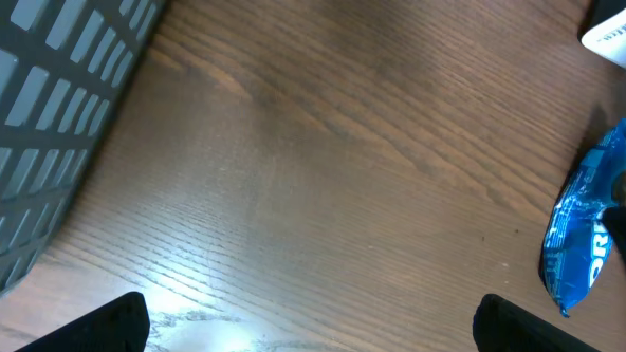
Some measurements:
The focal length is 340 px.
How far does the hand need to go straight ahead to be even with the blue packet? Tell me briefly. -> About 20.5 centimetres, forward only.
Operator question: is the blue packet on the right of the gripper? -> yes
